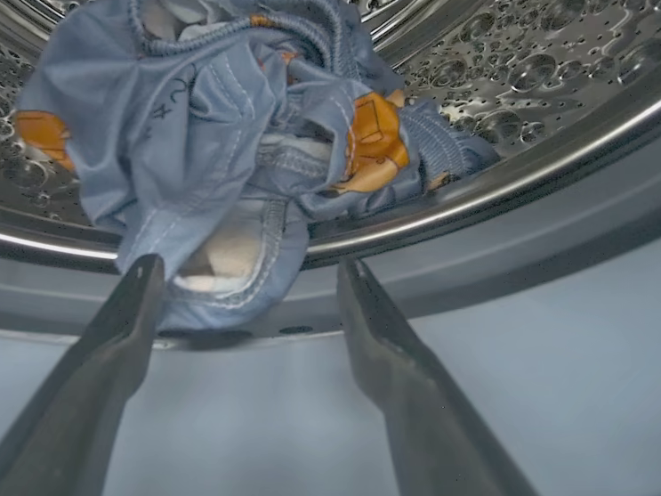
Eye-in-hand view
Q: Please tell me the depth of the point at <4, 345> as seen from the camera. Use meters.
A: 0.126 m
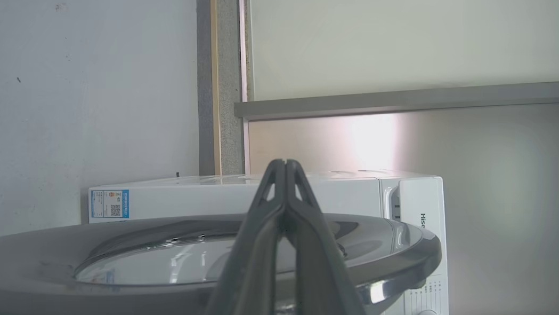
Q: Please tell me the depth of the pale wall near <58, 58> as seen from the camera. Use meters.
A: 0.631 m
